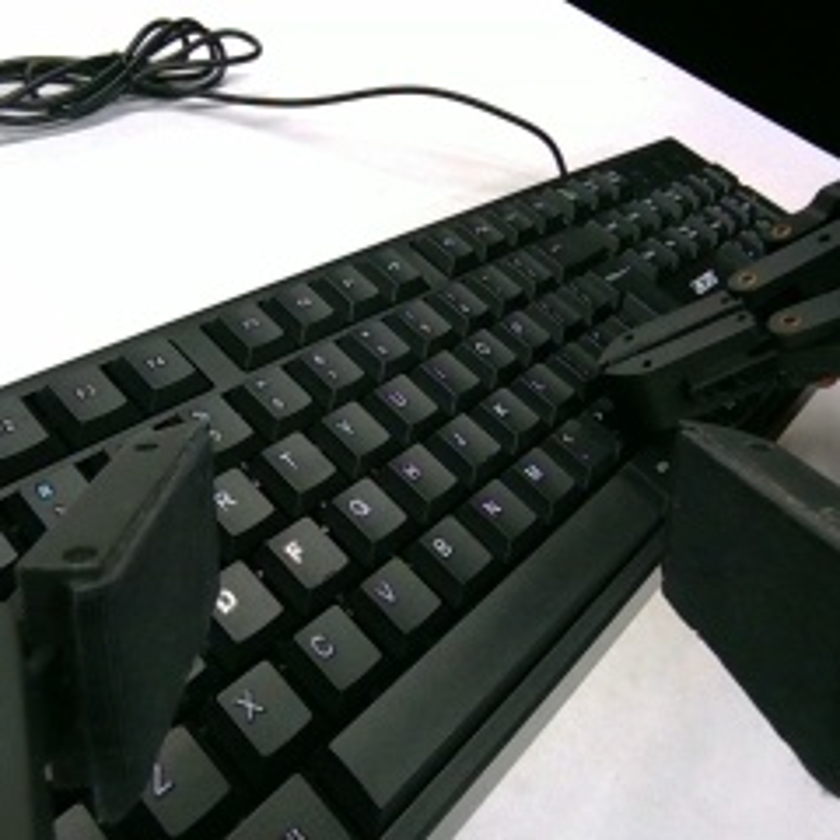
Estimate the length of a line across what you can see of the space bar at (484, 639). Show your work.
Physical span ≈ 1.6 cm
Endpoints: (464, 620), (521, 676)
Span in pixels = sqrt((521 - 464)^2 + (676 - 620)^2) = 80 px
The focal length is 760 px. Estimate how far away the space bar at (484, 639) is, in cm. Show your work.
Distance = focal length * physical span / span in pixels = 760 * 1.6 / 80 = 15.2 cm
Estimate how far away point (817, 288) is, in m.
0.217
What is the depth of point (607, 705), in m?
0.179
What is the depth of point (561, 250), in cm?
27.3
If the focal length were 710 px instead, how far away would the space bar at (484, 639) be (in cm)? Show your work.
Distance = focal length * physical span / span in pixels = 710 * 1.6 / 80 = 14.2 cm
